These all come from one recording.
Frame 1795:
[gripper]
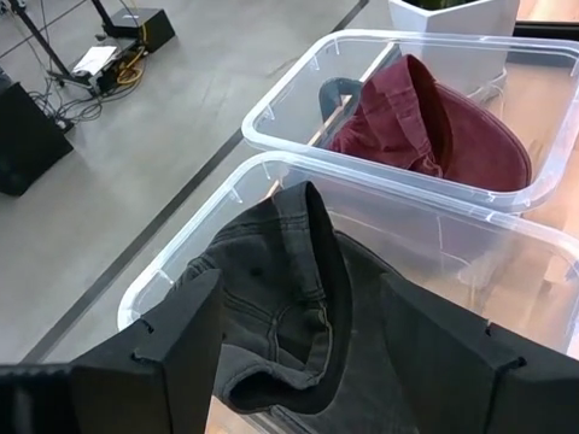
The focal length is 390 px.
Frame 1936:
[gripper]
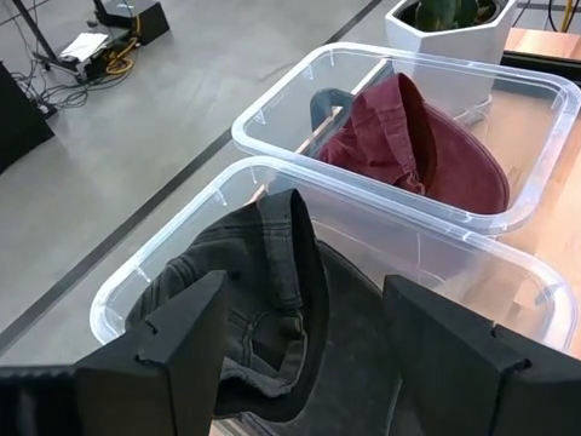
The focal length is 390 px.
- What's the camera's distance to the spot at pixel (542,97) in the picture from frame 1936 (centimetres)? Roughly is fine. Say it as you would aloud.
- thirty-five centimetres
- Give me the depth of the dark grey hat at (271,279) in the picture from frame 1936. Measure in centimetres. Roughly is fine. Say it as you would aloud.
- thirty-two centimetres
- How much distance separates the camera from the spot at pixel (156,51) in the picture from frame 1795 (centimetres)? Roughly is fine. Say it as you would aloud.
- three hundred five centimetres
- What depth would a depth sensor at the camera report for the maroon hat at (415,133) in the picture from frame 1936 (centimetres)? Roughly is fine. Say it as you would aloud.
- thirty-eight centimetres
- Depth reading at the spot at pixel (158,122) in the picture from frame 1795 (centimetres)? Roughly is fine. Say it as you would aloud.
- two hundred forty centimetres
